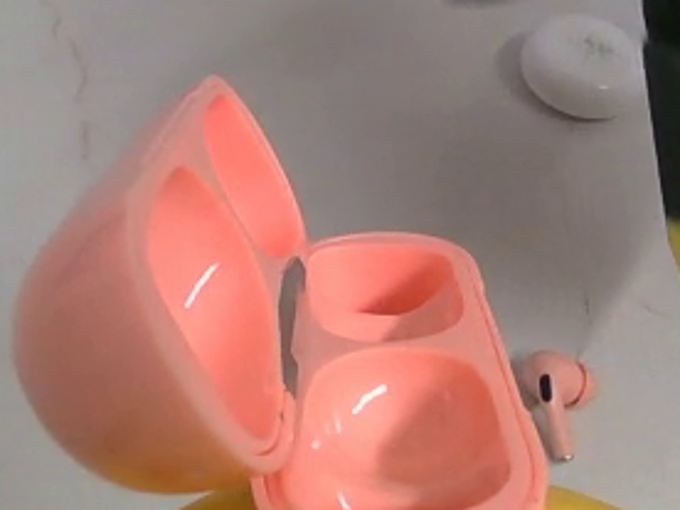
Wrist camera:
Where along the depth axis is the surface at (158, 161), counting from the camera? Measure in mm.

78 millimetres.

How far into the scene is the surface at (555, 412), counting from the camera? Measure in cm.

28.3 centimetres.

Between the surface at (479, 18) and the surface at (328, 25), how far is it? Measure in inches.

2.6 inches.

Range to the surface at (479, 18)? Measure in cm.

40.2 centimetres.

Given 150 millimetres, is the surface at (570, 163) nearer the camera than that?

No.

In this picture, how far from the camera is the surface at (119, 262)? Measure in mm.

62 millimetres.

